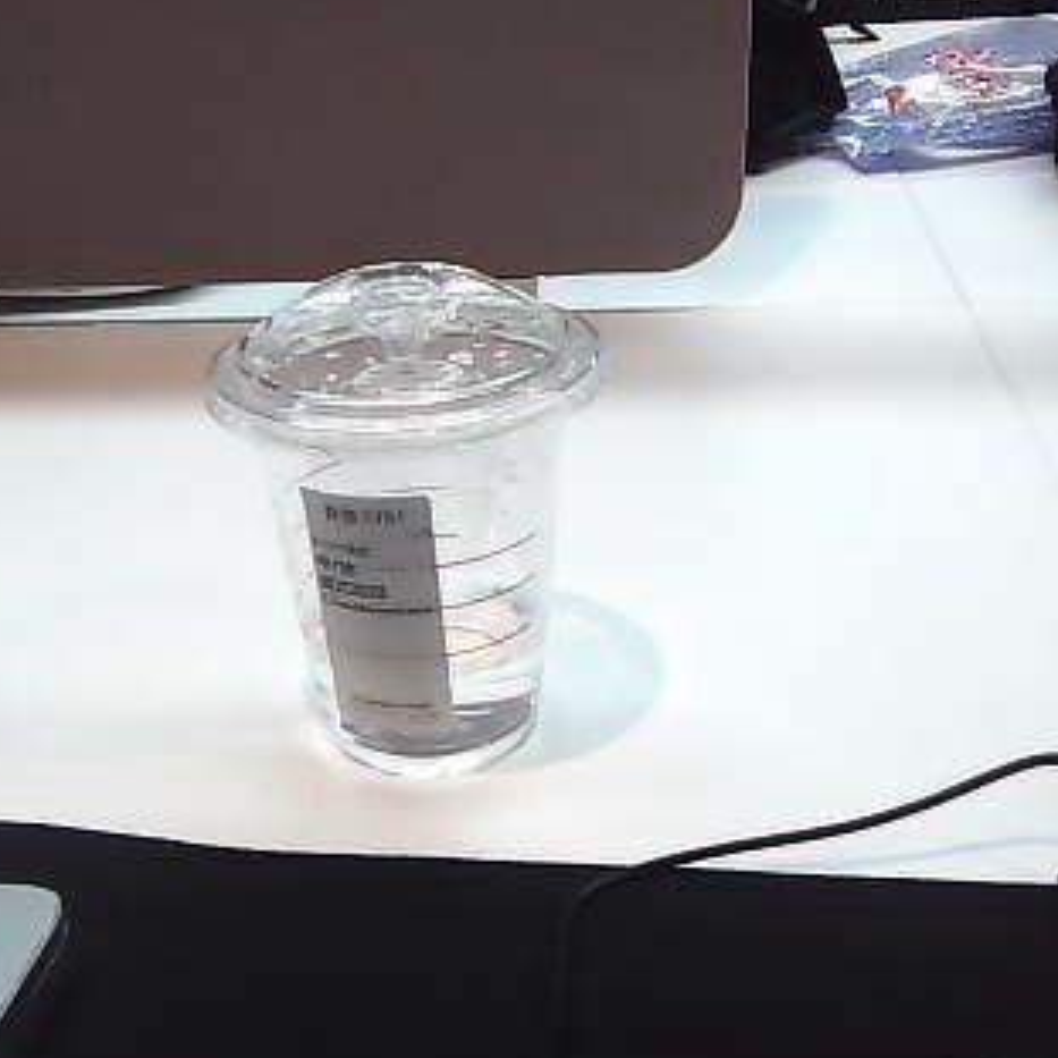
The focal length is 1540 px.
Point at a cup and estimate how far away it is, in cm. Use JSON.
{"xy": [406, 396], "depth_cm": 34.4}
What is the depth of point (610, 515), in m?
0.533
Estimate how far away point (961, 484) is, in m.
0.534
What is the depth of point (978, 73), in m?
0.957
